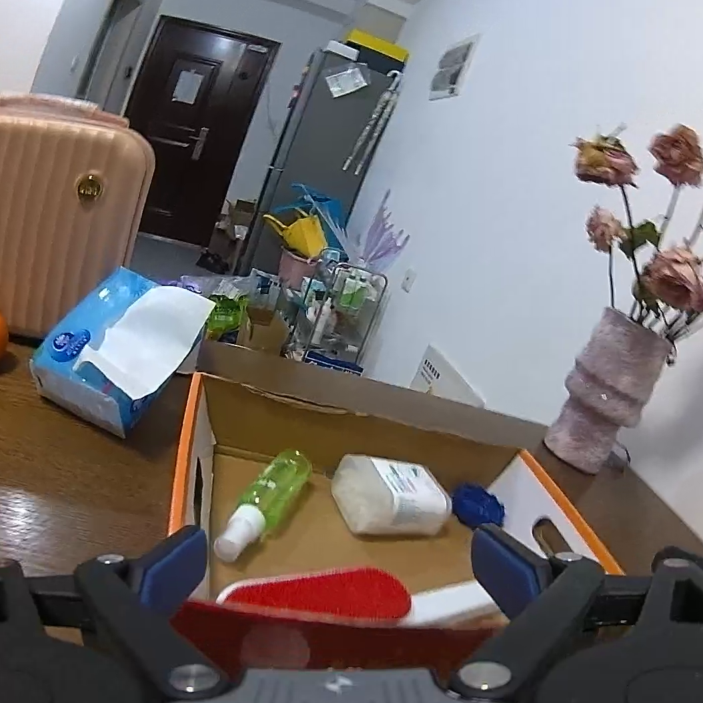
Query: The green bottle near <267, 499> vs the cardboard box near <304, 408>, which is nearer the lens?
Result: The green bottle.
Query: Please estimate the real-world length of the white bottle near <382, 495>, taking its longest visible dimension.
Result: 3.8 in.
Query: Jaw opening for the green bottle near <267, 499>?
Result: 1.3 in.
